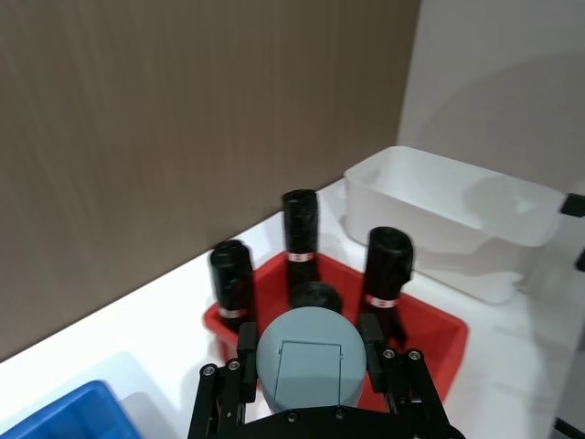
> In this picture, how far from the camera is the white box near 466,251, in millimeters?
475
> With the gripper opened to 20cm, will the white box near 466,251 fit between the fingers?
no
